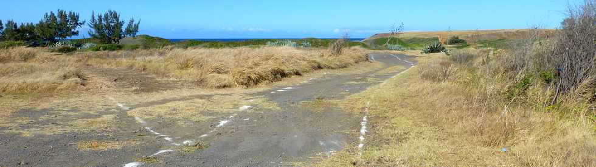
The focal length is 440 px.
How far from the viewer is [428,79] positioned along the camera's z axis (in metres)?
12.2

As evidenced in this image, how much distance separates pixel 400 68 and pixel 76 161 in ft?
56.4

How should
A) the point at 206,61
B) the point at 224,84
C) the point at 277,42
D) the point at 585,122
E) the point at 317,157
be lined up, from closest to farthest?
the point at 317,157
the point at 585,122
the point at 224,84
the point at 206,61
the point at 277,42

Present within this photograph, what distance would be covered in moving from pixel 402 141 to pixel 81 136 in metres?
4.67

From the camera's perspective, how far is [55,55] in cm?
2084

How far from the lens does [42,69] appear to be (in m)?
13.2

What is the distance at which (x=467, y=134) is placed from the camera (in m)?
6.25

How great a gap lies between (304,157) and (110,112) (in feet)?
15.7

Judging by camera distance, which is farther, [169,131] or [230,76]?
[230,76]

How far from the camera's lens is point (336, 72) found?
18172 mm

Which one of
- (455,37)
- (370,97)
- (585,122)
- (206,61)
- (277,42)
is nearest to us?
(585,122)

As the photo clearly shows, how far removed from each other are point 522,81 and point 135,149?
7.54 metres

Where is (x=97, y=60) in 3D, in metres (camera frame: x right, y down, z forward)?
(-8.69, -0.99, 18.89)

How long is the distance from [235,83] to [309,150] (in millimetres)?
7270

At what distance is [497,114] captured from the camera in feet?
22.9

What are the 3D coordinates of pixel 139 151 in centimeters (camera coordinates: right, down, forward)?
(-205, 88, 565)

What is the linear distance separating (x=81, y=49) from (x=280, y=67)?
21821mm

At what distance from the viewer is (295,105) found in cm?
950

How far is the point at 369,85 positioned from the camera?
13266 mm

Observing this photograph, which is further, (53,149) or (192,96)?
(192,96)

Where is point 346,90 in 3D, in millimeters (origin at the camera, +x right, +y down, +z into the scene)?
(1348, 193, 11992)

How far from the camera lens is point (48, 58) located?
18.4 metres

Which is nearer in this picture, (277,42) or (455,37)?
(277,42)
